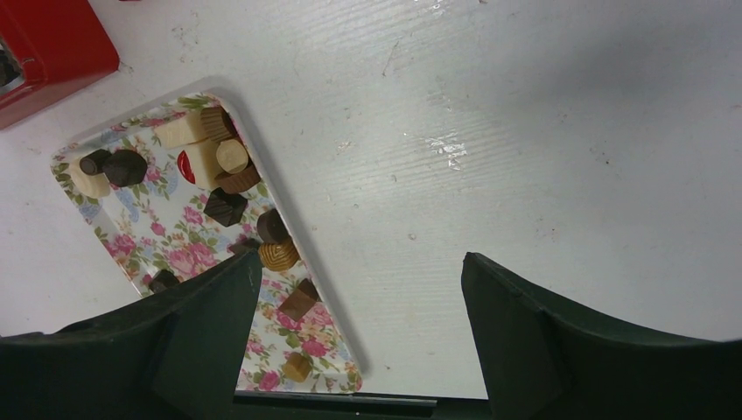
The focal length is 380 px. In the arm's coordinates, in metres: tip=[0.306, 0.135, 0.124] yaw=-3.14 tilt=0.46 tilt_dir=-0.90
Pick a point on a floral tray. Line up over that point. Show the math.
Floral tray: pixel (158, 235)
Spot straight below the gripper: (416, 153)
Error right in the picture: about -0.237 m
Error up in the picture: about -0.108 m
Picture right, in the arm's axes = (cos(yaw), sin(yaw)) = (cos(-3.14), sin(-3.14)) = (-1.000, -0.002)
Picture up, in the arm's axes = (-sin(yaw), cos(yaw)) = (0.002, -1.000)
Move = error right * picture right + error up * picture up = -0.237 * (-1.000, -0.002) + (-0.108) * (0.002, -1.000) = (0.237, 0.108) m
Goal = tip + move = (0.306, 0.135) + (0.237, 0.108) = (0.543, 0.243) m
Length of the move = sqrt(0.237^2 + 0.108^2) = 0.260 m
Lined up before the move (within 0.02 m)? 0.260 >= 0.02, so no
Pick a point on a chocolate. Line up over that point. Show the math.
Chocolate: pixel (225, 205)
Spot straight below the gripper: (416, 153)
Error right in the picture: about -0.142 m
Error up in the picture: about -0.052 m
Picture right, in the arm's axes = (cos(yaw), sin(yaw)) = (cos(-3.14), sin(-3.14)) = (-1.000, -0.002)
Picture up, in the arm's axes = (-sin(yaw), cos(yaw)) = (0.002, -1.000)
Move = error right * picture right + error up * picture up = -0.142 * (-1.000, -0.002) + (-0.052) * (0.002, -1.000) = (0.142, 0.052) m
Goal = tip + move = (0.306, 0.135) + (0.142, 0.052) = (0.448, 0.187) m
Length of the move = sqrt(0.142^2 + 0.052^2) = 0.151 m
Lined up before the move (within 0.02 m)? 0.151 >= 0.02, so no
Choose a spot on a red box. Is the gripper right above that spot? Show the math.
Red box: pixel (52, 34)
Spot straight below the gripper: (416, 153)
Error right in the picture: about -0.229 m
Error up in the picture: about 0.068 m
Picture right, in the arm's axes = (cos(yaw), sin(yaw)) = (cos(-3.14), sin(-3.14)) = (-1.000, -0.002)
Picture up, in the arm's axes = (-sin(yaw), cos(yaw)) = (0.002, -1.000)
Move = error right * picture right + error up * picture up = -0.229 * (-1.000, -0.002) + 0.068 * (0.002, -1.000) = (0.229, -0.068) m
Goal = tip + move = (0.306, 0.135) + (0.229, -0.068) = (0.535, 0.067) m
Length of the move = sqrt(0.229^2 + (-0.068)^2) = 0.239 m
Lined up (within 0.02 m)? 0.239 >= 0.02, so no
